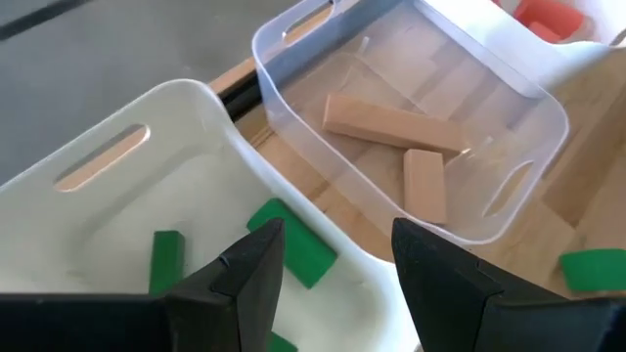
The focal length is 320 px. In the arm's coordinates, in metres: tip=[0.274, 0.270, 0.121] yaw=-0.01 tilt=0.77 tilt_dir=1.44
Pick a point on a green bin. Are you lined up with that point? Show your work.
Green bin: at (118, 197)
Spot straight below the gripper: (310, 275)
Error right in the picture ≈ -0.135 m
Error up in the picture ≈ 0.051 m
Picture right, in the arm's axes = (cos(yaw), sin(yaw)) = (cos(-0.01), sin(-0.01)) = (1.000, -0.010)
Picture up, in the arm's axes = (-sin(yaw), cos(yaw)) = (0.010, 1.000)
Move = error right × picture right + error up × picture up = -0.135 × (1.000, -0.010) + 0.051 × (0.010, 1.000) = (-0.134, 0.052) m
New position = tip + move = (0.274, 0.270) + (-0.134, 0.052) = (0.140, 0.322) m
Distance to move = √((-0.134)² + 0.052²) = 0.144 m
Lined up (within 0.02 m)? 0.144 ≥ 0.02, so no
